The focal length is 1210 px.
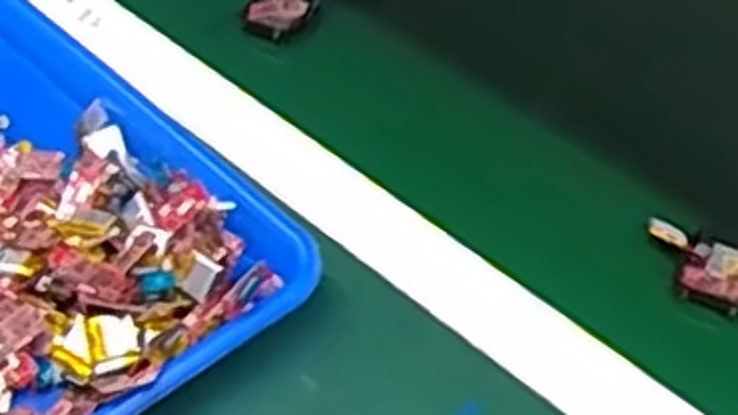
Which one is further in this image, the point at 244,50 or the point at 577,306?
the point at 244,50

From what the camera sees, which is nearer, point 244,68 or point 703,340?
point 703,340

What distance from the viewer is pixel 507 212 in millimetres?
637

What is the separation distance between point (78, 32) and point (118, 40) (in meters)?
0.026

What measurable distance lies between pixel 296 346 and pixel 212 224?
0.071m

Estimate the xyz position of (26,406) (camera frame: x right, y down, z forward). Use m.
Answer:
(-0.152, 0.088, 0.522)

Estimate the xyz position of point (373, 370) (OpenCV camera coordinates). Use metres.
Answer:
(0.002, 0.072, 0.535)

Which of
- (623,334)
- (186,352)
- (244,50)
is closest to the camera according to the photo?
(186,352)

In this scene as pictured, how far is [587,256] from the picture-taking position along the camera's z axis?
60.4 cm

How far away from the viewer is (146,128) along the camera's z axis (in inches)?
24.99

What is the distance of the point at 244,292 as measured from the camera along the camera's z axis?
0.535 meters

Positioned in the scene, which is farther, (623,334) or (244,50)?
(244,50)

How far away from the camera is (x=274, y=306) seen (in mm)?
539

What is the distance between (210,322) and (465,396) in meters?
0.117

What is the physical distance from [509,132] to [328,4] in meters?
0.134

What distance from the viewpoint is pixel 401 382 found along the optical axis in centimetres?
53.1

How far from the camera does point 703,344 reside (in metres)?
0.556

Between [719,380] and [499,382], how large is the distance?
0.099 m

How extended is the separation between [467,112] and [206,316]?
0.703 feet

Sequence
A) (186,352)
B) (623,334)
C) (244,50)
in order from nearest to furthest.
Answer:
(186,352)
(623,334)
(244,50)

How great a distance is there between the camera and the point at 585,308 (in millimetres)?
594

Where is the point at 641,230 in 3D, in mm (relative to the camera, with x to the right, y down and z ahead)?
(131, 11, 599)

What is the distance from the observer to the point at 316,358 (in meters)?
0.536
